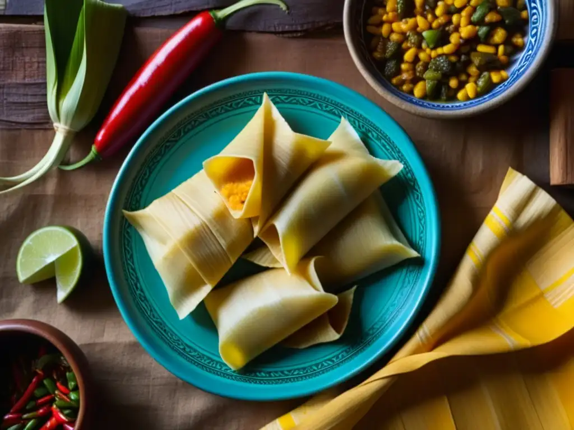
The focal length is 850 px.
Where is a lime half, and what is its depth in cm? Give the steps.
Position in the image: (53, 258)
Opposite edges: (16, 269), (89, 246)
Apparent size = sqrt((89 - 16)^2 + (269 - 246)^2) = 77 px
Real size: about 5.9 cm
Distance = focal length * real size / apparent size = 850 * 5.9 / 77 = 65.1 cm
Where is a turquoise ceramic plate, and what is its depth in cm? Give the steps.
Position in the image: (186, 157)
Opposite edges: (218, 393), (316, 79)
Apparent size = sqrt((316 - 218)^2 + (393 - 79)^2) = 329 px
Real size: about 25.2 cm
Distance = focal length * real size / apparent size = 850 * 25.2 / 329 = 65.1 cm
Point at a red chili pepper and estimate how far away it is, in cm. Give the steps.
Position in the image: (27, 393)
Opposite edges: (10, 412), (42, 373)
Apparent size = sqrt((42 - 10)^2 + (412 - 373)^2) = 50 px
Real size: about 3.8 cm
Distance = focal length * real size / apparent size = 850 * 3.8 / 50 = 64.6 cm
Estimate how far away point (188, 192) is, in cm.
63.3
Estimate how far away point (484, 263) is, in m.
0.638
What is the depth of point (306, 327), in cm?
64.4
